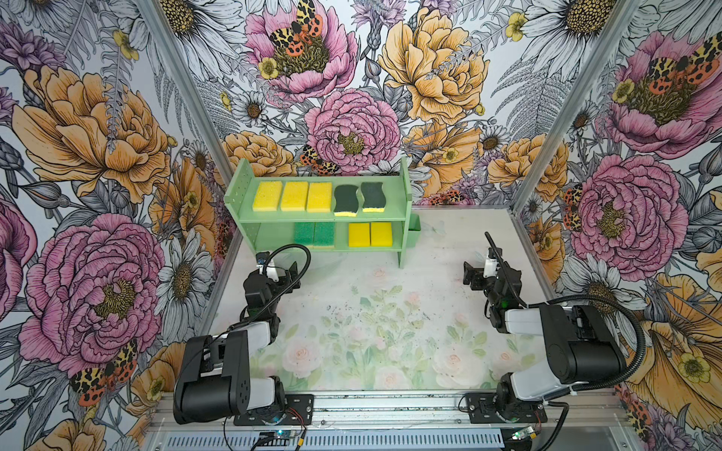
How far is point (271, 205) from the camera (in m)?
0.849
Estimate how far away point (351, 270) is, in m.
1.043
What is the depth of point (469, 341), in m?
0.875
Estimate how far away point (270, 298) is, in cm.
72.9
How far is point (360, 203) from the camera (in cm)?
84.8
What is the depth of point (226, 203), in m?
0.772
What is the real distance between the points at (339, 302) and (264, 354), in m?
0.270
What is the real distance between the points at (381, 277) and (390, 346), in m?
0.244
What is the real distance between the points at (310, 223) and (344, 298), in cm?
28.4
